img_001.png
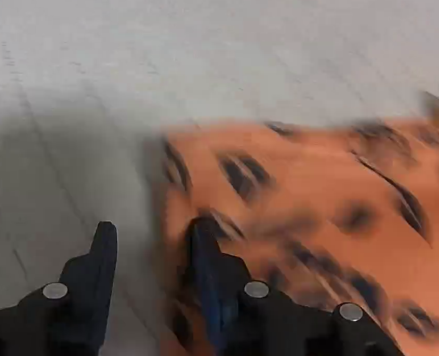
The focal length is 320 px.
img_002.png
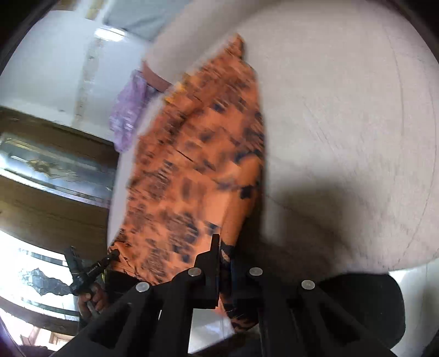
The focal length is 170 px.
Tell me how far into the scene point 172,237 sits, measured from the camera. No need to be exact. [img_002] 22cm, roughly.
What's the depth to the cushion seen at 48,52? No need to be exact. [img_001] Approximately 15cm.
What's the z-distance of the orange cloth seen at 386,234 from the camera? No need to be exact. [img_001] Approximately 13cm.
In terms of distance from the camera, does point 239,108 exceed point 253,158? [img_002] yes
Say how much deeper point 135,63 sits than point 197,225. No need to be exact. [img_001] About 4cm further away.
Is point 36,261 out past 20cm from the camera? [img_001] no
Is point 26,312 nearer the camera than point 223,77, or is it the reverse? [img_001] Point 26,312 is the nearer one.
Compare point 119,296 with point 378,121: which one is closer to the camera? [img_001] It's point 119,296.
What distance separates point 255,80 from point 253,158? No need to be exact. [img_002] Around 13cm.
